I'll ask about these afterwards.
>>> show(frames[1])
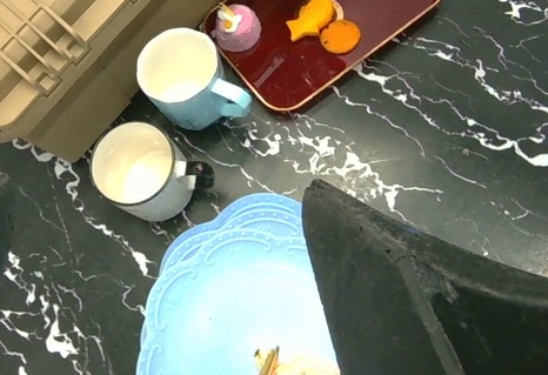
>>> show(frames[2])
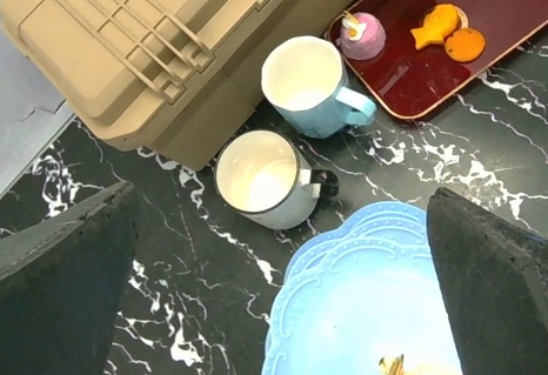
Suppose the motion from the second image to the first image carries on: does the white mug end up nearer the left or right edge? Left
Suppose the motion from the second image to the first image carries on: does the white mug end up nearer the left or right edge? Left
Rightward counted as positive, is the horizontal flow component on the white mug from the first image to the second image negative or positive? Positive
